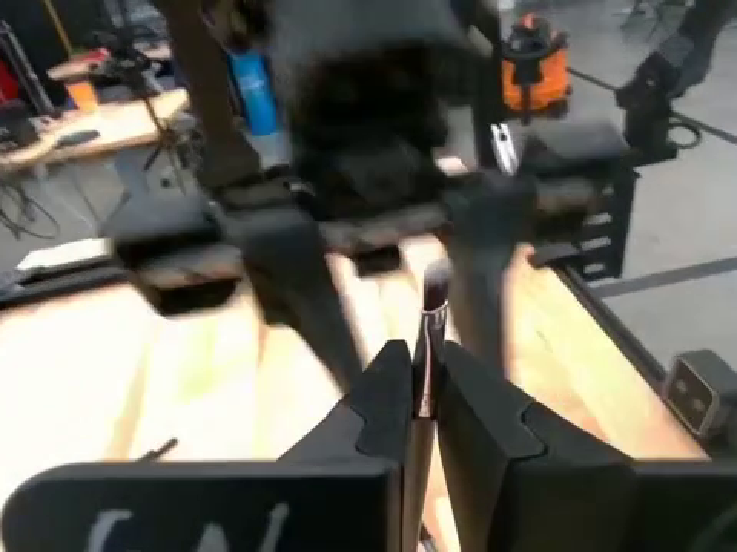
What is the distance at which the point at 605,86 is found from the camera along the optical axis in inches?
139.97

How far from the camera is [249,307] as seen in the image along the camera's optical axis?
0.612m

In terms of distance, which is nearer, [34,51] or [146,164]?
[146,164]

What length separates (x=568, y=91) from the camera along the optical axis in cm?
357.4

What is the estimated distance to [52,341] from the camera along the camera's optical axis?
631 millimetres

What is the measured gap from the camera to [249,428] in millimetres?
449

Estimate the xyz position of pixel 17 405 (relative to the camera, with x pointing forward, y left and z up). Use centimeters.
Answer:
(53.8, 37.9, -14.0)

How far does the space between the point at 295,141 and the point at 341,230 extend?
3.5cm

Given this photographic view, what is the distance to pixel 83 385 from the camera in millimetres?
545

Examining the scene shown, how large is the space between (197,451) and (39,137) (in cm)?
201.9

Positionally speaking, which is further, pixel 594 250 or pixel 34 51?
pixel 34 51

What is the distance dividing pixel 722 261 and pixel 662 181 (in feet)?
2.519

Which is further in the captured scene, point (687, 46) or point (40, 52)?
point (40, 52)

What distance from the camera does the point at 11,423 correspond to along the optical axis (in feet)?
1.684

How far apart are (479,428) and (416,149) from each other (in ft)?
0.410

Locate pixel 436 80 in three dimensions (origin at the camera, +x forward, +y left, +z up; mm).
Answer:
(152, -21, 60)

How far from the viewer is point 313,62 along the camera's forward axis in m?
0.131
